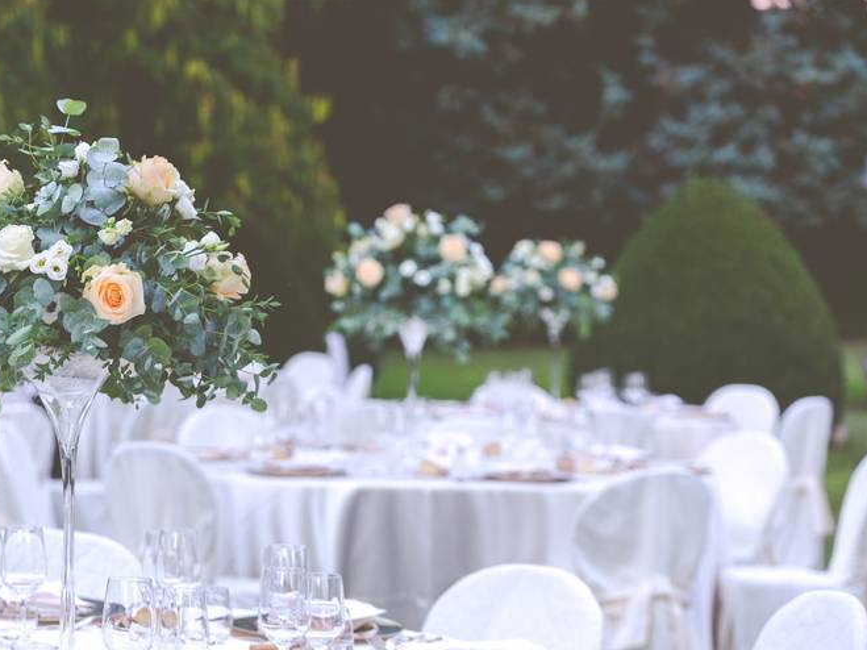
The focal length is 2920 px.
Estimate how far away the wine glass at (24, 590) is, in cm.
548.7
